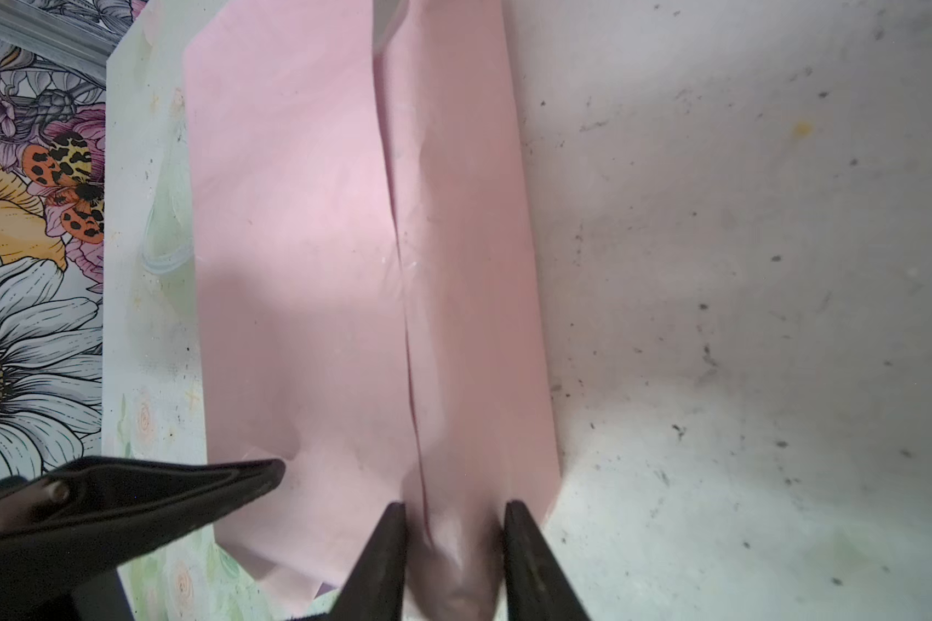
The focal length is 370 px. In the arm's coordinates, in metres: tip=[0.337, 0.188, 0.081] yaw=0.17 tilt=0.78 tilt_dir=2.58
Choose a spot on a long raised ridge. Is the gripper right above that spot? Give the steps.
Long raised ridge: pixel (452, 249)
Spot straight below the gripper: (451, 523)
Offset right in the image ~ -0.002 m
Offset up in the image ~ 0.066 m
Image right, in the arm's axes = (cos(yaw), sin(yaw)) = (cos(0.17), sin(0.17)) = (0.986, 0.169)
Image up, in the arm's axes = (-sin(yaw), cos(yaw)) = (-0.169, 0.986)
Move = offset right * image right + offset up * image up = -0.002 * (0.986, 0.169) + 0.066 * (-0.169, 0.986) = (-0.013, 0.065) m
New position = tip + move = (0.337, 0.188) + (-0.013, 0.065) = (0.324, 0.253) m
Distance to move = sqrt((-0.013)**2 + 0.065**2) = 0.066 m
Lined up (within 0.02 m)? 0.066 >= 0.02, so no
